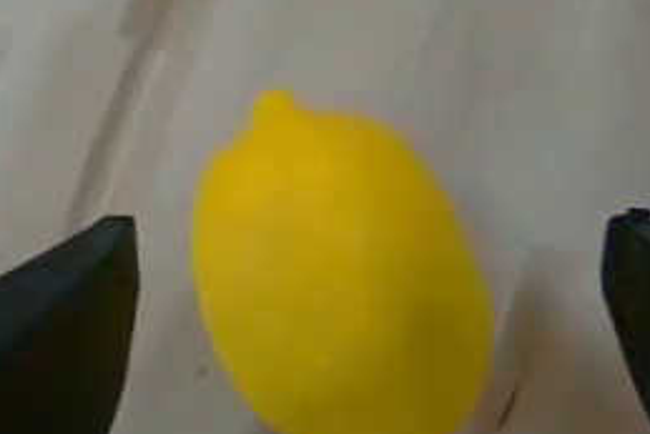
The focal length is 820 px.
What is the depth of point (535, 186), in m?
0.173
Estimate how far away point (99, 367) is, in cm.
9.0
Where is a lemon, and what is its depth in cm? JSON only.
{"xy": [340, 307], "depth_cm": 12.9}
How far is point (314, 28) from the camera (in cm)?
19.5
